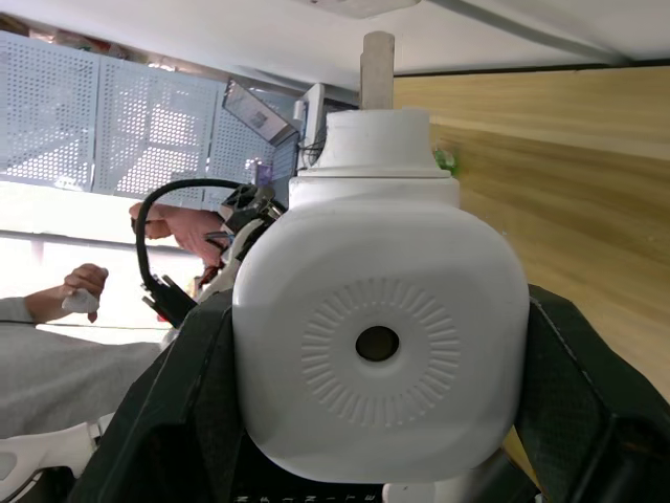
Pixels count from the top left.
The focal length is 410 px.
Operator: depth of the spot at [389, 261]
Measure in m.
Robot: 0.073 metres
Operator: Distance of the spot at [237, 313] from the lens? Measure in m.
Robot: 0.076 metres
Operator: Work out which of the spot at [339, 245] and the spot at [82, 400] is closer to the camera.
Robot: the spot at [339, 245]
Operator: Is the spot at [615, 34] in excess of 0.5 metres from the lens?
Robot: no
Operator: When you look at this photo, can you tell me which of the two, the spot at [645, 62] or the spot at [416, 325], is positioned farther away from the camera that took it?
Robot: the spot at [645, 62]
Operator: Between the spot at [237, 313] and the spot at [82, 400], how far is it? Measure in m.
Robot: 0.755 metres
